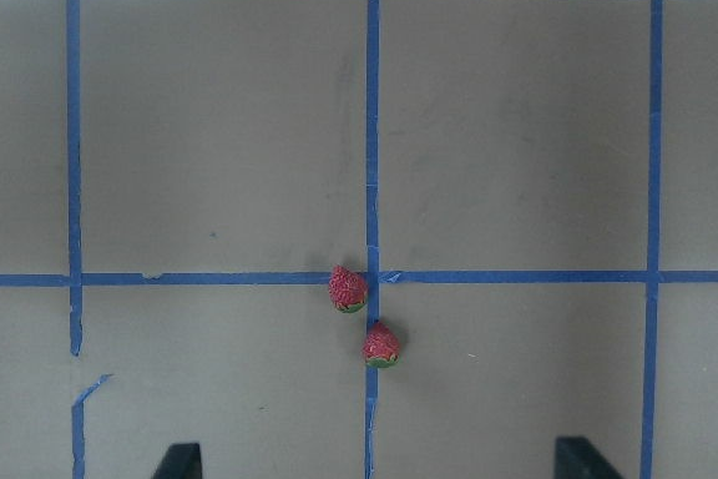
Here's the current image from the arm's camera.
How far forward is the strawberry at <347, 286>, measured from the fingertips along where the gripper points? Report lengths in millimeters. Approximately 289 mm
